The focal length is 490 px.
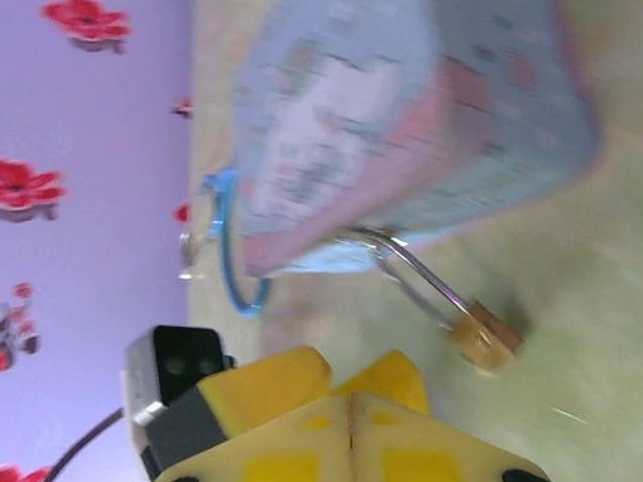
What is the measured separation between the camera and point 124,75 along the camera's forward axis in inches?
30.17

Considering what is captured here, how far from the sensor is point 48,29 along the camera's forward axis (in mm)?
723

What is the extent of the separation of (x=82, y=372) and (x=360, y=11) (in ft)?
2.24

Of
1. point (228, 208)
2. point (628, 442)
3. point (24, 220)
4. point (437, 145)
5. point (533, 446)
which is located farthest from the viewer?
point (24, 220)

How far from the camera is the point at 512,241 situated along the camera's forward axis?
20.4 cm

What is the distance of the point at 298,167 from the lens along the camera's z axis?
0.713 ft

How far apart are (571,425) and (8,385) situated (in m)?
0.71

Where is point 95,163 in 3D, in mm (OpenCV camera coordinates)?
(-334, -115, 735)

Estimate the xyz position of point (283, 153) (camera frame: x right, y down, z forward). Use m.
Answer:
(-0.018, -0.041, 0.232)

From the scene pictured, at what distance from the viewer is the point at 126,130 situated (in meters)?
0.76

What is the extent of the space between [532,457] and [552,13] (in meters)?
0.17

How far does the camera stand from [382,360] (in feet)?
0.68

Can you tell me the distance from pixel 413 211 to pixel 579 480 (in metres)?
0.11

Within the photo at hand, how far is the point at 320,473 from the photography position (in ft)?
0.22

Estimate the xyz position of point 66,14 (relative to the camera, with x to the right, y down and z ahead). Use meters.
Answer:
(-0.382, -0.340, 0.736)

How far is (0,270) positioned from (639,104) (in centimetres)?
74.3

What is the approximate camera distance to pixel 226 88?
574 mm

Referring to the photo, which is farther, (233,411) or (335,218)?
(335,218)

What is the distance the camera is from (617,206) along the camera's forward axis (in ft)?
0.54

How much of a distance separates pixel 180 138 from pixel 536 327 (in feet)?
2.32

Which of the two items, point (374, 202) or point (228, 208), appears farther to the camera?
point (228, 208)

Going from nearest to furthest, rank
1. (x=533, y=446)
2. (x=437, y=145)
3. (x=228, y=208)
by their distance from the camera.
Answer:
(x=437, y=145) → (x=533, y=446) → (x=228, y=208)

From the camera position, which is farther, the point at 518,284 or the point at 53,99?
the point at 53,99
